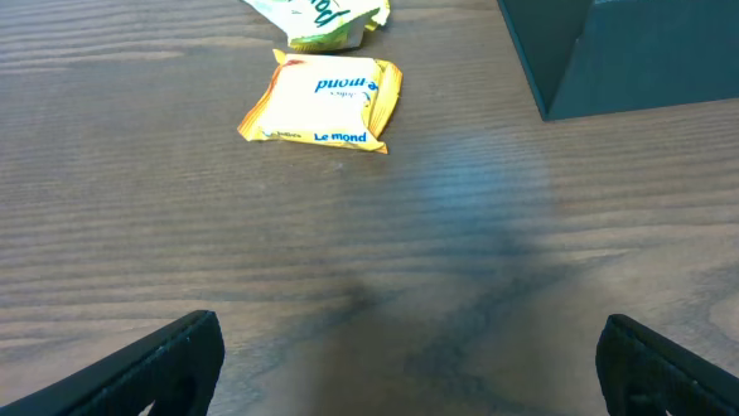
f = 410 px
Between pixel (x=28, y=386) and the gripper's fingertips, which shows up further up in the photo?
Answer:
the gripper's fingertips
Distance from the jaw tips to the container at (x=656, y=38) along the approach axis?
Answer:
12.3 cm
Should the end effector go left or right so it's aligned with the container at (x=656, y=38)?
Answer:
right
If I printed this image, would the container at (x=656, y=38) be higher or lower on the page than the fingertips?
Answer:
higher
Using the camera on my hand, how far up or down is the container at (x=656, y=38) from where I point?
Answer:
up 5.3 cm
